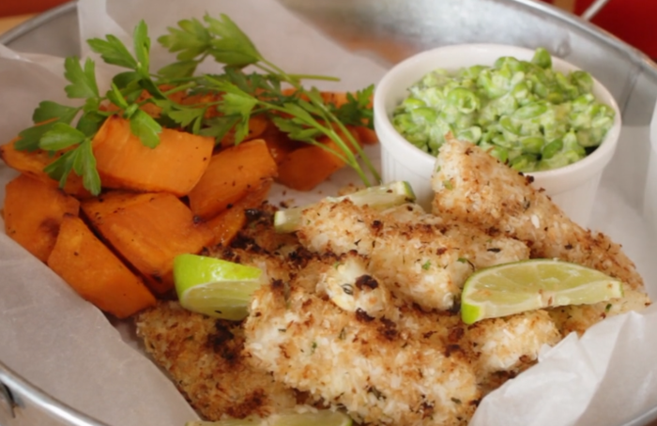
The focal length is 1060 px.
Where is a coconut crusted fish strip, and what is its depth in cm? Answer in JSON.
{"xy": [407, 247], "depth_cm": 33.0}
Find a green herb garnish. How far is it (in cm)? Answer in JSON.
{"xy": [190, 118], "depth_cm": 38.8}
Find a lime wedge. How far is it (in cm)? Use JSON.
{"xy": [532, 287], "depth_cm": 31.4}
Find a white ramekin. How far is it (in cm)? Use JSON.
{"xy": [420, 162], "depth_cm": 37.8}
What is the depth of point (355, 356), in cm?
30.6
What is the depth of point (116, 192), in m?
0.373
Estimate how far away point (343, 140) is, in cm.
42.7
